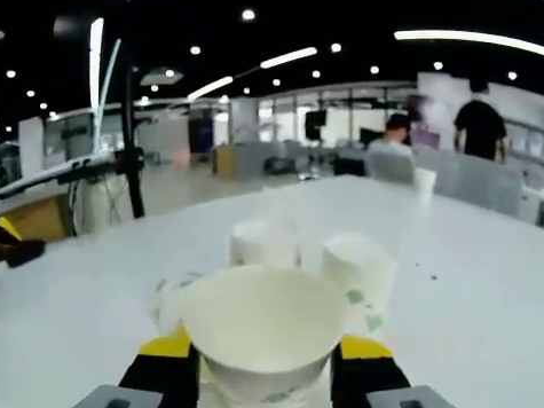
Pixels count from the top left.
* **distance camera to the point at (176, 173):** 5.8 meters
* **the point at (339, 107) range from camera:** 5.3 meters
* **Euclidean the point at (176, 153)–the cups @ (268, 243):** 6.2 meters
* **proximity winner the point at (97, 57) vs the cups @ (268, 243):** the cups @ (268, 243)
* **sensor-to-point at (296, 56) distance:** 3.9 meters
* **true distance the point at (176, 173) to the point at (184, 89):** 2.2 meters
